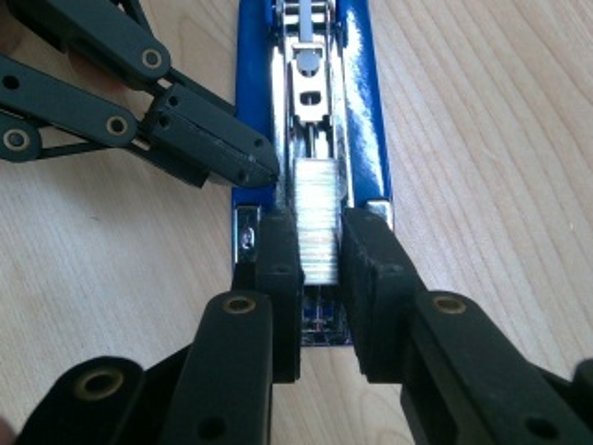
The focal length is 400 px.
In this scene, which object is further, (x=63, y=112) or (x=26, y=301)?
(x=26, y=301)

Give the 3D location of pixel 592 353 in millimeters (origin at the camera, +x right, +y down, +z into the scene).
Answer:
(105, 47, 145)

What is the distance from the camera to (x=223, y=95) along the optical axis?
0.156m

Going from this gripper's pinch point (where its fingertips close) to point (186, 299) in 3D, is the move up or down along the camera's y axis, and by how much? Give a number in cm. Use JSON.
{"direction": "down", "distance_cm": 2.0}

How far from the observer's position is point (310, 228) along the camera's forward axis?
0.327 feet

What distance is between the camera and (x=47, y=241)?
0.151 metres

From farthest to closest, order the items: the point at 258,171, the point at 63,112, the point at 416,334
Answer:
the point at 258,171 > the point at 63,112 > the point at 416,334

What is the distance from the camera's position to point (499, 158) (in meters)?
0.153

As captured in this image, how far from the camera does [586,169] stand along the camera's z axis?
0.152 metres

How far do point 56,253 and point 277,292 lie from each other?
0.119 m

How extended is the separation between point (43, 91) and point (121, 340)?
93mm

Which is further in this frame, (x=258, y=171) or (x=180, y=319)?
(x=180, y=319)

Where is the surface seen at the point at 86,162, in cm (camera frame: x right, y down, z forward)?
(-8.2, -2.3, 15.4)

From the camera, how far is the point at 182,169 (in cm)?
11.7

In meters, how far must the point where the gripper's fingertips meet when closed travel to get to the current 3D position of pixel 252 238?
0.023

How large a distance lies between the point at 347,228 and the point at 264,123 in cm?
6.6

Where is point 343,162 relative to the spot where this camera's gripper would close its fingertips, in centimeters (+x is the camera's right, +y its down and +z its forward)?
(0.7, -2.5, 0.0)

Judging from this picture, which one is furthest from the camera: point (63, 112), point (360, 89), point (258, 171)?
point (360, 89)

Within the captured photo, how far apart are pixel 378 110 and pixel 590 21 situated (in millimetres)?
93

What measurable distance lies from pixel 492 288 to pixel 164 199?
126mm

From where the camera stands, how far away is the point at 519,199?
15.1 cm

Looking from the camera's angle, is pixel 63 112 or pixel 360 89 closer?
pixel 63 112

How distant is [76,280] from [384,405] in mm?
123

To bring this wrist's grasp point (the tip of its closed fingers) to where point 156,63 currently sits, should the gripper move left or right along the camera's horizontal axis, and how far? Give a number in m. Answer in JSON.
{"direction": "left", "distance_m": 0.042}

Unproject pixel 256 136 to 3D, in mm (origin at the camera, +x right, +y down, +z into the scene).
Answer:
(-12, -25, 119)

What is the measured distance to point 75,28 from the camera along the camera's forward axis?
0.320 ft

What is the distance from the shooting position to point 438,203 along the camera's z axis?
0.498 ft
